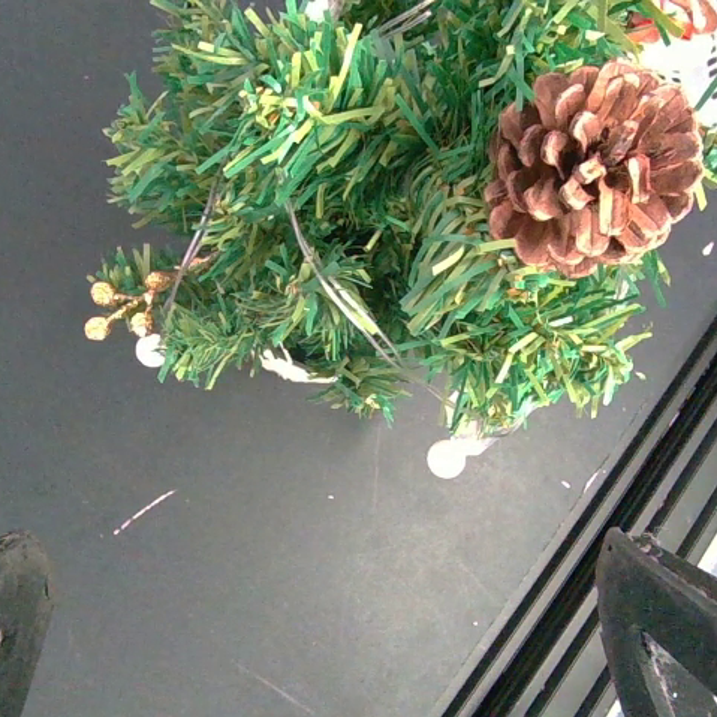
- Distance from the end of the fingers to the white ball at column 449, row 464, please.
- Right now, the white ball at column 449, row 464 is 12.4 inches from the gripper tips.
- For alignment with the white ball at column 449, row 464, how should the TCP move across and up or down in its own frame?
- In the gripper frame, pointing the fingers straight at the white ball at column 449, row 464 calls for a shift of 3.2 inches to the right and 6.3 inches down.
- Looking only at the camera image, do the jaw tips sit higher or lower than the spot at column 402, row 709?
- The jaw tips are higher in the camera image.
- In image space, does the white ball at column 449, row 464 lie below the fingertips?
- No.
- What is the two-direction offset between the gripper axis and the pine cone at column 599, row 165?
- To line the gripper up with the pine cone at column 599, row 165 in its own frame, it should move 2.0 inches to the right and 2.2 inches up.
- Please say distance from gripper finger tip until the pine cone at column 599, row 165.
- The gap between the jaw tips and the pine cone at column 599, row 165 is about 3.6 inches.
